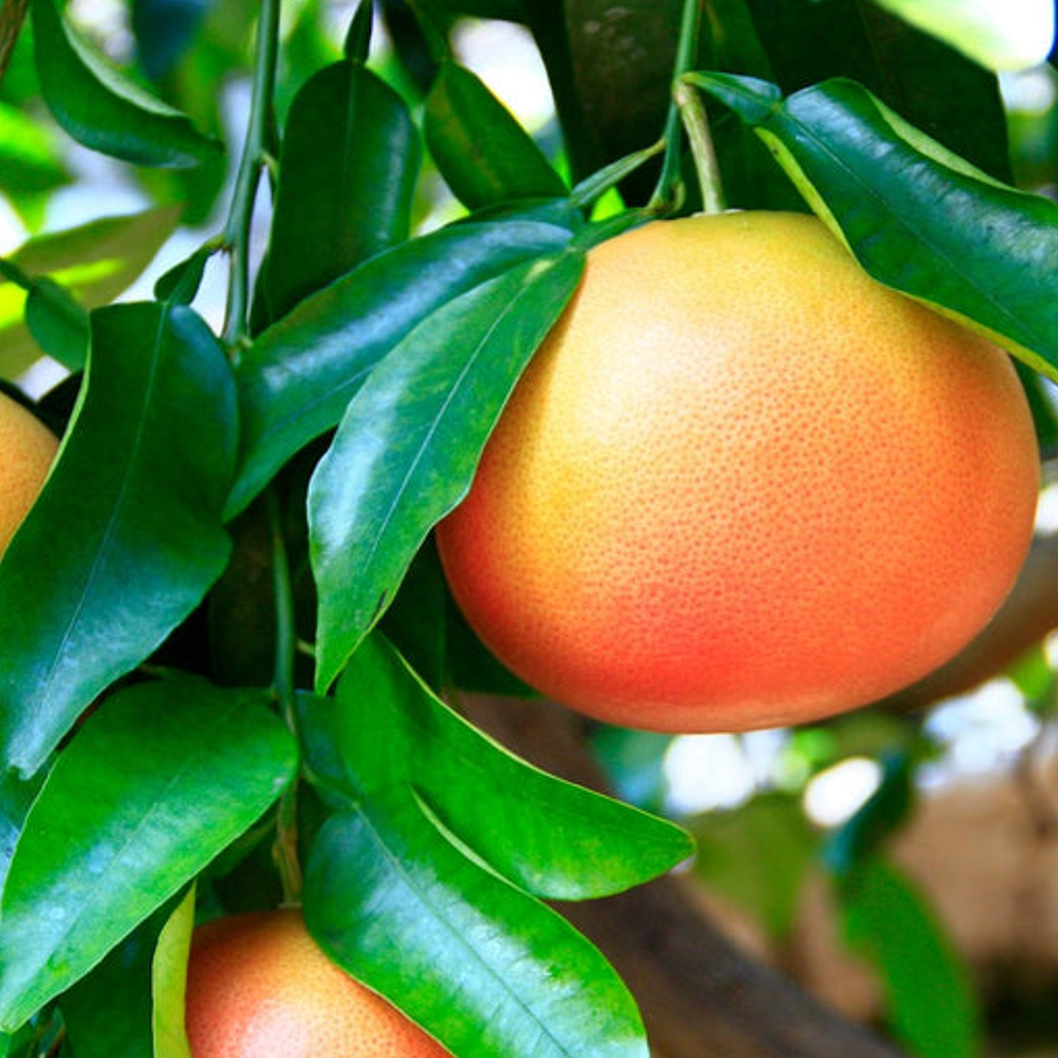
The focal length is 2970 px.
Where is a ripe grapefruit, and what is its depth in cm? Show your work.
Location: (743, 484)
Edges: (449, 575), (1025, 401)
Span in pixels = √((1025 - 449)² + (575 - 401)²) = 602 px
True span ≈ 11.8 cm
Distance from the camera = focal length × true span / span in pixels = 2970 × 11.8 / 602 = 58.2 cm
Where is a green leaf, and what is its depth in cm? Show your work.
Location: (115, 523)
Edges: (23, 772), (193, 312)
Span in pixels = √((193 - 23)² + (772 - 312)²) = 490 px
True span ≈ 9.9 cm
Distance from the camera = focal length × true span / span in pixels = 2970 × 9.9 / 490 = 60.0 cm
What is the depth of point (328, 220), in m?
0.679
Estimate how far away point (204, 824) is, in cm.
57.0
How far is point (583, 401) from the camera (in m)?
0.583
